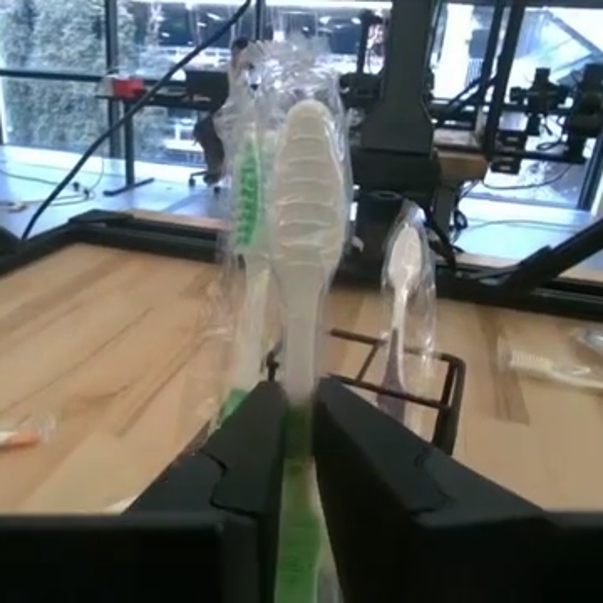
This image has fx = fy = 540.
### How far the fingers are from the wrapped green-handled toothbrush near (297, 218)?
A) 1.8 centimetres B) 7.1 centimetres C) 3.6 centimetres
C) 3.6 centimetres

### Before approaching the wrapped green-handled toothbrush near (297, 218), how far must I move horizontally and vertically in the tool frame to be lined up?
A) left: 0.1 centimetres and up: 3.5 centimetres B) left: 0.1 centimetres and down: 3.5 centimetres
A) left: 0.1 centimetres and up: 3.5 centimetres

